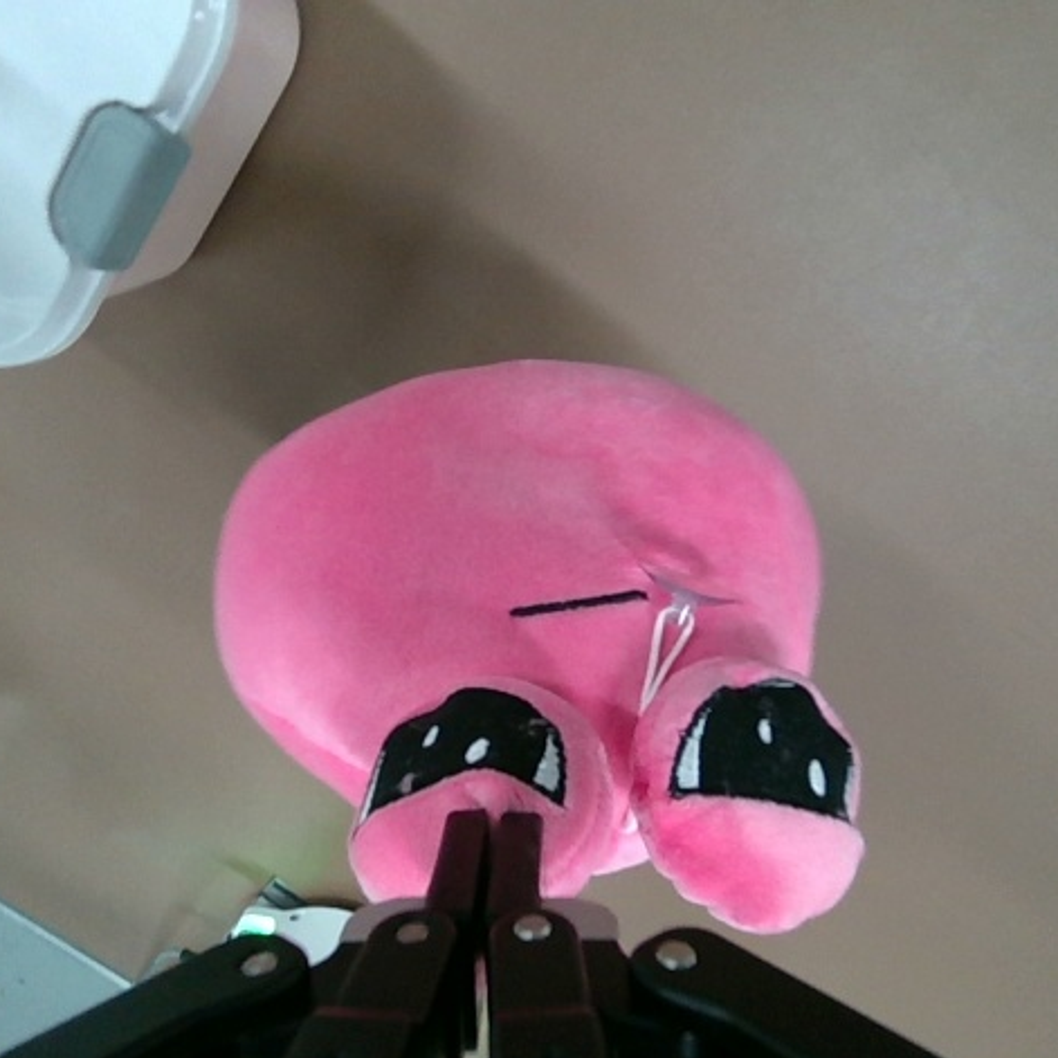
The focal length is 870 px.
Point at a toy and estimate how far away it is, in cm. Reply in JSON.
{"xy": [517, 585], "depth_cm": 21.9}
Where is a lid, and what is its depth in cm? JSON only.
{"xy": [3, 133], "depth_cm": 34.2}
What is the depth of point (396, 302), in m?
0.500
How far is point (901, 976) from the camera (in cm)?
64.0
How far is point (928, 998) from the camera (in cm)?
64.4
